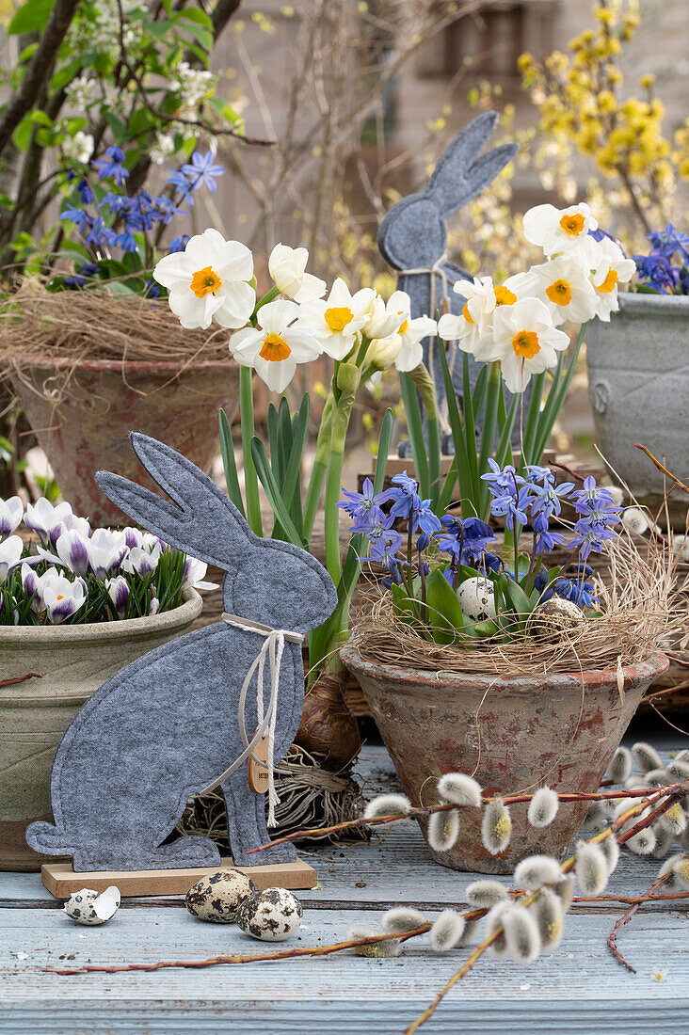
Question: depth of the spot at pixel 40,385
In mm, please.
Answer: Estimated at 1106 millimetres.

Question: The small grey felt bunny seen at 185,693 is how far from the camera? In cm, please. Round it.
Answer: Estimated at 83 centimetres.

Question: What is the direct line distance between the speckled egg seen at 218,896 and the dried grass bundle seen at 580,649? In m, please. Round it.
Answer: Somewhere around 0.22 metres.

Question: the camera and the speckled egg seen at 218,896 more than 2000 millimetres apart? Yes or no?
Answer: No.

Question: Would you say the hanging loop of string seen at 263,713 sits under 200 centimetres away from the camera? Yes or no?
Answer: Yes.

